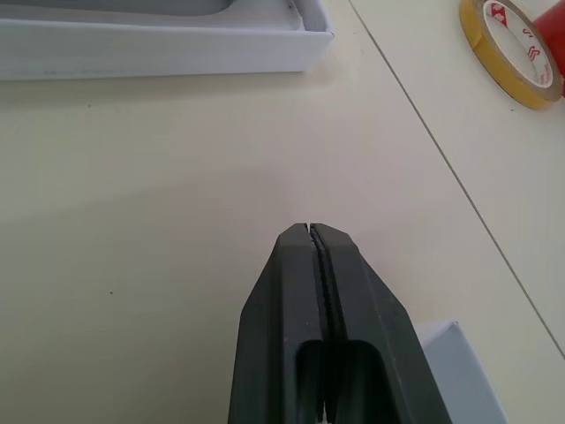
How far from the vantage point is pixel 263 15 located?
0.161 metres

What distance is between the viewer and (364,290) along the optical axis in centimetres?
6.7

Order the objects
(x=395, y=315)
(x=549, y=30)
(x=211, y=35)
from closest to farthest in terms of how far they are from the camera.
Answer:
(x=395, y=315) < (x=211, y=35) < (x=549, y=30)

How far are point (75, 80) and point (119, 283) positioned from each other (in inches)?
2.70

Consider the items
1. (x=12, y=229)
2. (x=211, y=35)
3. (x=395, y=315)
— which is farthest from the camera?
(x=211, y=35)

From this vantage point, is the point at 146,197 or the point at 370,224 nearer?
the point at 146,197

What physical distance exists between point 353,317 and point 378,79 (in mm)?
163

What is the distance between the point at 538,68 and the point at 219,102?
0.300 meters

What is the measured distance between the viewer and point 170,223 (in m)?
0.107

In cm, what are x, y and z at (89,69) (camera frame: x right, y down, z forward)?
(-6.1, -4.6, 11.2)

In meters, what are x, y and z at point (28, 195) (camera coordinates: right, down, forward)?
(-0.067, -0.004, 0.093)

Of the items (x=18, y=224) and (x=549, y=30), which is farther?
(x=549, y=30)

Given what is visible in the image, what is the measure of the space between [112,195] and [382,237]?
103 millimetres

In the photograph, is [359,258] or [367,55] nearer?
[359,258]

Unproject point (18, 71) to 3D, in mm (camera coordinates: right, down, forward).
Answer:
(-77, -42, 102)

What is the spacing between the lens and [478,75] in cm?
25.2

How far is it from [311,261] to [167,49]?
0.090m

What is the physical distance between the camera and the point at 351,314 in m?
0.062

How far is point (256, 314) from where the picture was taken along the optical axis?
6.6 centimetres

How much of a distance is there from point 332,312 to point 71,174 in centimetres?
8.4

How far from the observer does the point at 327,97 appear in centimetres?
16.3

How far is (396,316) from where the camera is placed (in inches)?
2.55

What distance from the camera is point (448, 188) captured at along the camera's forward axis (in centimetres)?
18.2
